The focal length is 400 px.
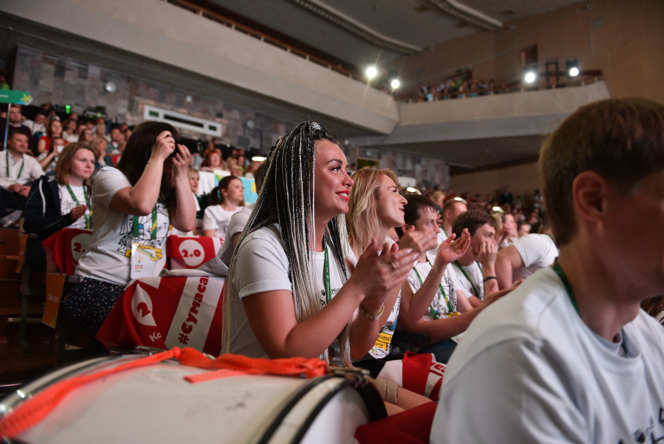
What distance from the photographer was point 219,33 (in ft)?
34.0

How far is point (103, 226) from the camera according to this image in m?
2.07

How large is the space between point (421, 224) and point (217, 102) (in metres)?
10.6

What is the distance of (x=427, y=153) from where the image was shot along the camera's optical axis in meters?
16.3

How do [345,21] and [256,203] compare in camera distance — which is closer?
[256,203]

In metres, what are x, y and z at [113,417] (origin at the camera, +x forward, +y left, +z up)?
(0.61, 0.33, -0.30)

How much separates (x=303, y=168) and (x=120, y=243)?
1215 millimetres

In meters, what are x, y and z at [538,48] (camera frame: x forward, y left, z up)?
(15.34, -7.86, 6.60)

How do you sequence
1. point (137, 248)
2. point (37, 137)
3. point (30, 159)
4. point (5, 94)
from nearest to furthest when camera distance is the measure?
point (137, 248)
point (5, 94)
point (30, 159)
point (37, 137)

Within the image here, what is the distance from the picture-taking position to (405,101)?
1522 centimetres

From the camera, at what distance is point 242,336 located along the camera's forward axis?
1.32 meters

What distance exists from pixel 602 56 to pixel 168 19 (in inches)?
548

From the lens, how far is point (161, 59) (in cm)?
930

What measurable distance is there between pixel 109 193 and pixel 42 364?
1.29 m

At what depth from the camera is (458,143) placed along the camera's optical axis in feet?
48.9

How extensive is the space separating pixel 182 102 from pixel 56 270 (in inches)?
379

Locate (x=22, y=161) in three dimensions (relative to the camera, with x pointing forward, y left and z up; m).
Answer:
(5.11, 3.92, 0.77)

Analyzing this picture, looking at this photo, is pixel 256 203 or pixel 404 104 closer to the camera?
pixel 256 203

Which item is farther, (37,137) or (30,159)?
(37,137)

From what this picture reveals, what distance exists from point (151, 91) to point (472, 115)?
34.0 ft

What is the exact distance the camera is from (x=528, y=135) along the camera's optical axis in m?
13.6

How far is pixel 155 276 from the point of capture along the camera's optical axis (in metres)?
2.04

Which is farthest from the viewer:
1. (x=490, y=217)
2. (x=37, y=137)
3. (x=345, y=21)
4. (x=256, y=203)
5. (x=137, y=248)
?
(x=345, y=21)
